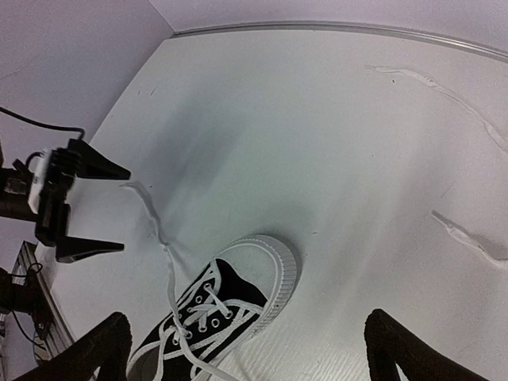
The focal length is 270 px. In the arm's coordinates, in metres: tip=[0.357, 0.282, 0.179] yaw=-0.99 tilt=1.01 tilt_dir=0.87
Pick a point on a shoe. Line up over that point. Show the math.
Shoe: pixel (244, 287)
Where the gripper would land: (329, 321)
Gap right in the picture ≈ -0.072 m
Gap up in the picture ≈ 0.036 m
Picture right, in the arm's axes = (cos(yaw), sin(yaw)) = (cos(-0.99), sin(-0.99)) = (0.549, -0.836)
Picture up, in the arm's axes = (-sin(yaw), cos(yaw)) = (0.836, 0.549)
Move = gap right × picture right + gap up × picture up = -0.072 × (0.549, -0.836) + 0.036 × (0.836, 0.549) = (-0.009, 0.080) m
New position = tip + move = (0.357, 0.282) + (-0.009, 0.080) = (0.348, 0.362) m
Distance to move = √((-0.009)² + 0.080²) = 0.081 m
Lined up before the move (within 0.02 m)? 0.081 ≥ 0.02, so no
